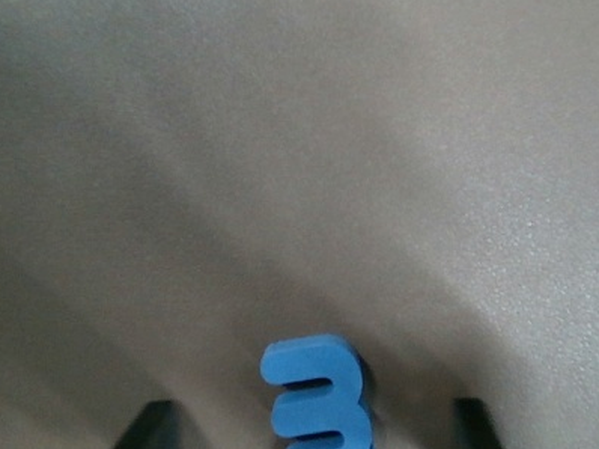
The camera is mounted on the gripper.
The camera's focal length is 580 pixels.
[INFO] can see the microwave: N.
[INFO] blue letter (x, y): (318,433)
